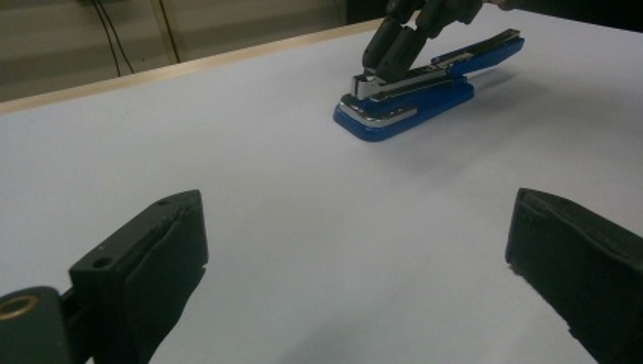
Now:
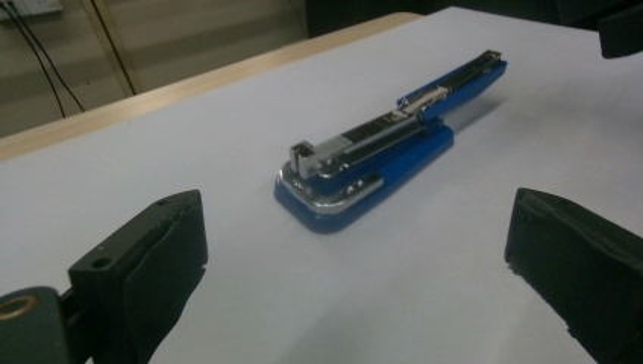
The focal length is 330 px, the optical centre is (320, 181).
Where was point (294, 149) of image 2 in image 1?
[356, 78]
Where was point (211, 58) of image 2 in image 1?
[254, 45]
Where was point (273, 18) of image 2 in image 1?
[314, 12]
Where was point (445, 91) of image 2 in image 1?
[469, 55]
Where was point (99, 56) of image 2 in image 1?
[155, 36]
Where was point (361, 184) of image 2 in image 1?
[400, 110]
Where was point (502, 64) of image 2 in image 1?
[520, 40]
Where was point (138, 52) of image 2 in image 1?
[190, 34]
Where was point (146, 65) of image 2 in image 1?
[195, 48]
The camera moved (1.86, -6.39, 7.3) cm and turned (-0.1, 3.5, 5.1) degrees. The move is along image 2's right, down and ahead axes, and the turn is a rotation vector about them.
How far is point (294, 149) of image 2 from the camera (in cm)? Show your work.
Same point in image 1: (356, 78)
Lens distortion: small
Without the rotation = (356, 78) rotated by (0.1, -3.5, -5.1) degrees = (326, 76)
Parallax in y = 76 - 149 = -73 px
Pixels from centre = 76 - 181 = -105 px
Depth = (focal length * move down - pixels from centre * move ahead) / parallax = (330 * (-6.39) - (-105) * 7.3) / (-73) = (-2108.7 - (-766.5)) / (-73) = -1342.2 / (-73) = 18.4 cm
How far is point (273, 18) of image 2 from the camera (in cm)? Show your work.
Same point in image 1: (314, 12)
Lens distortion: small
Without the rotation = (314, 12) rotated by (0.1, -3.5, -5.1) degrees = (279, 13)
Parallax in x = 279 - 273 = 6 px, too small to triangulate
Depth by eye ≈ 153.0 cm
